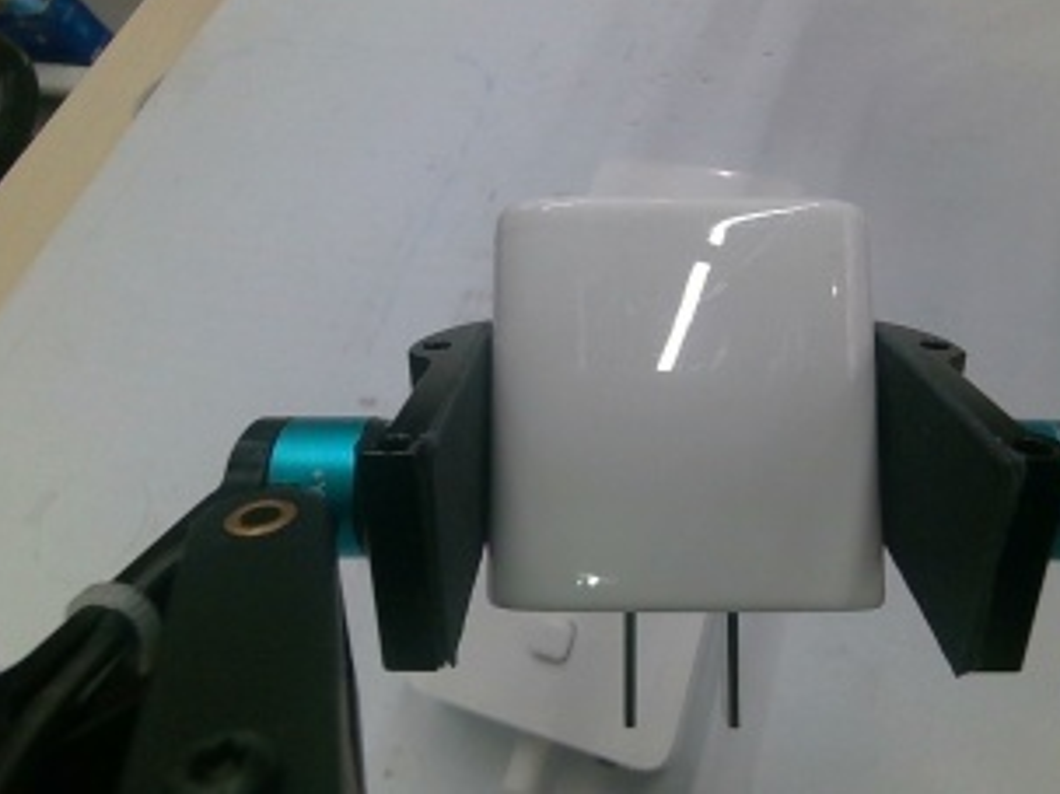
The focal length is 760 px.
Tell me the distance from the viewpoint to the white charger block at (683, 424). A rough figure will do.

4 inches or so.

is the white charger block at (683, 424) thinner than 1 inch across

no

